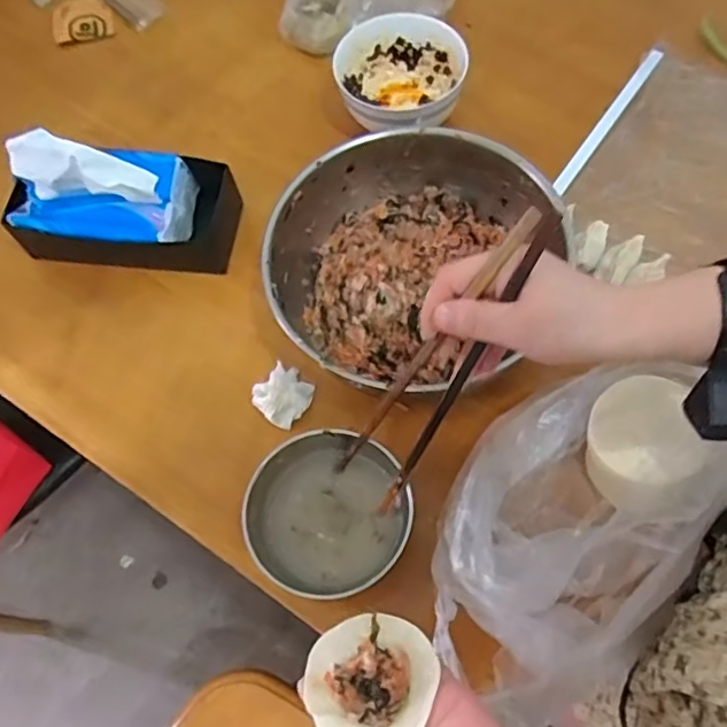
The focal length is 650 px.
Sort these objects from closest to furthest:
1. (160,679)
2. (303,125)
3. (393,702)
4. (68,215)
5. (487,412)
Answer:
1. (393,702)
2. (487,412)
3. (68,215)
4. (303,125)
5. (160,679)

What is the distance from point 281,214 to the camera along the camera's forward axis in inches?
21.13

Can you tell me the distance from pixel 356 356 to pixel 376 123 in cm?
23.6

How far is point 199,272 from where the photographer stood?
2.015 ft

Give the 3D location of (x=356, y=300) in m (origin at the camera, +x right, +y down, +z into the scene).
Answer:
(-0.005, -0.052, 0.550)

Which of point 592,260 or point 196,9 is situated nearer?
point 592,260

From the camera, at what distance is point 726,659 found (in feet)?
1.23

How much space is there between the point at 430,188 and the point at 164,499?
0.34m

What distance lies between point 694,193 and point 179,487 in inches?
21.29

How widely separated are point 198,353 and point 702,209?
48.9cm

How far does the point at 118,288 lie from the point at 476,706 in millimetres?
469

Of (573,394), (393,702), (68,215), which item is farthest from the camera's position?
(68,215)

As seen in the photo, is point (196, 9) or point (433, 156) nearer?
point (433, 156)

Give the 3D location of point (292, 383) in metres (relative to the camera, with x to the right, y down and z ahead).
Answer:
(-0.060, 0.017, 0.554)

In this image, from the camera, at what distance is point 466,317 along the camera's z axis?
0.35m

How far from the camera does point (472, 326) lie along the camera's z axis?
0.35 meters

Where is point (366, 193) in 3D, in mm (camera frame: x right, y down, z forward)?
(4, -152, 597)

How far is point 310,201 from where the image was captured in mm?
572

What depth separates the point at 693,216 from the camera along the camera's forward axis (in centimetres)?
60.6

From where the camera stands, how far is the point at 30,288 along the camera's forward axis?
62.3cm

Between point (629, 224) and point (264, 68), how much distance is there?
41.1 centimetres

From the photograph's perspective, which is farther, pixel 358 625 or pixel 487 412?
pixel 487 412

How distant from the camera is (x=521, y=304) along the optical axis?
0.34 m
